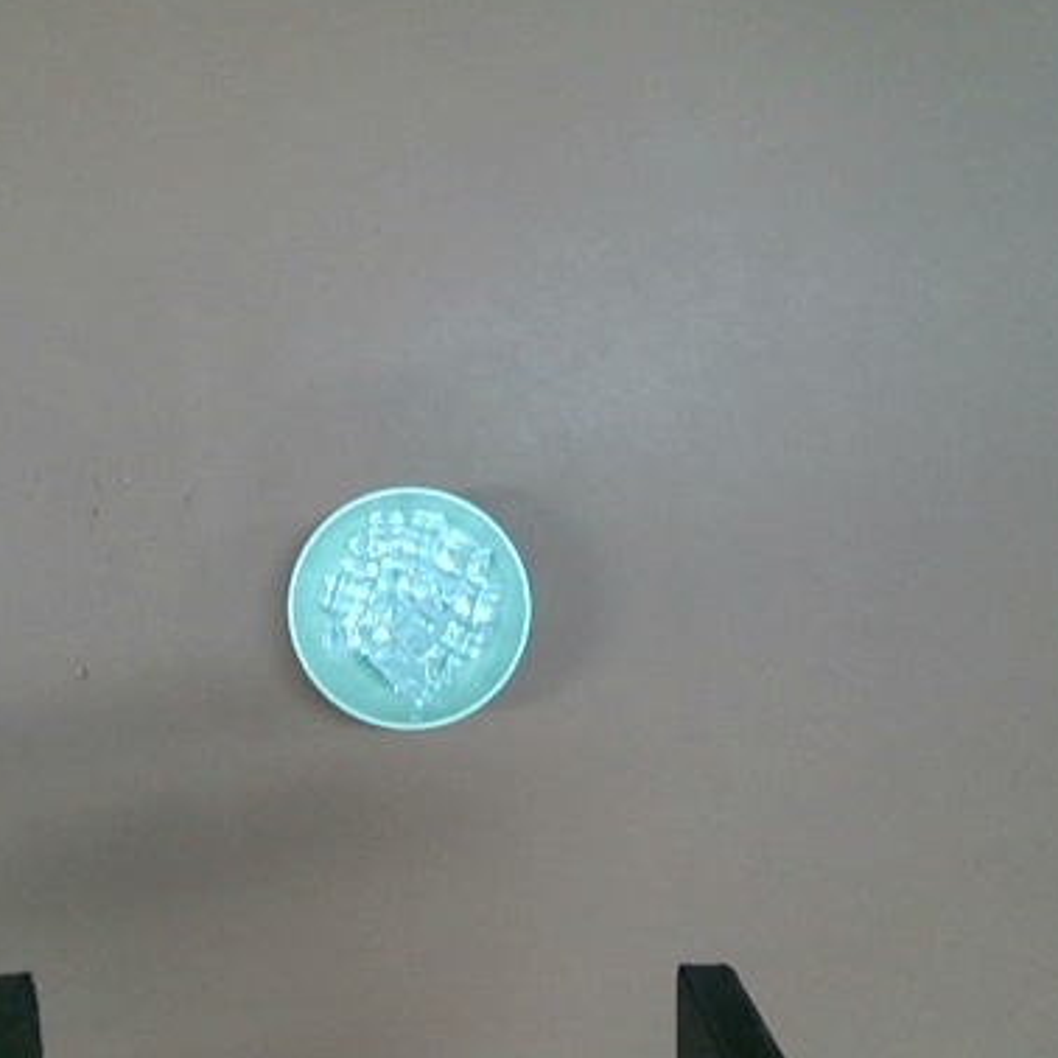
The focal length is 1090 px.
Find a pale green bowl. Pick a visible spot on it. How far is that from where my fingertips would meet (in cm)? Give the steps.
Where the fingertips would meet: pixel (360, 989), depth ≈ 16.4 cm
Pale green bowl: pixel (342, 675), depth ≈ 62.3 cm
Ahead = object depth - fingertip depth = 62.3 - 16.4 = 45.9 cm
Right of the fingertips ≈ -4.0 cm
Down from the fingertips ≈ -1.3 cm
Distance = sqrt(ahead^2 + right^2 + down^2) = sqrt(45.9^2 + (-4.0)^2 + (-1.3)^2) = 46.1 cm
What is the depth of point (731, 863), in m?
0.659
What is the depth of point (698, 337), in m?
0.631
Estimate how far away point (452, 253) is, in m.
0.630
